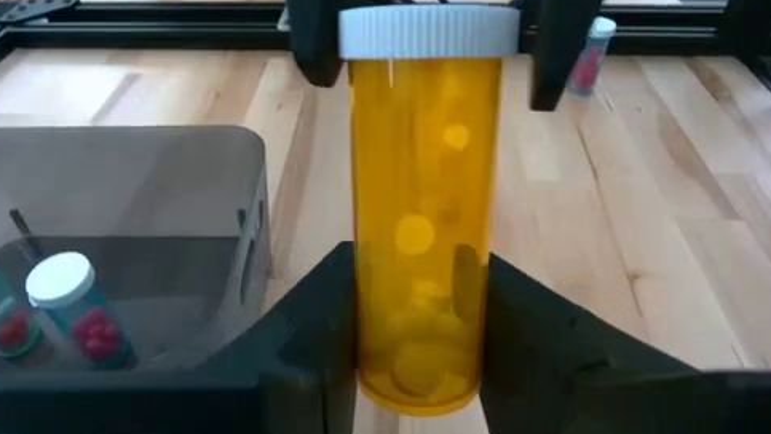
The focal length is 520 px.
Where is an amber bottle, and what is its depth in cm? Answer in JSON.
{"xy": [425, 205], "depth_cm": 7.8}
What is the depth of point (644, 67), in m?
0.477
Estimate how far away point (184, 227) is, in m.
0.326
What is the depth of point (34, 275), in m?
0.226
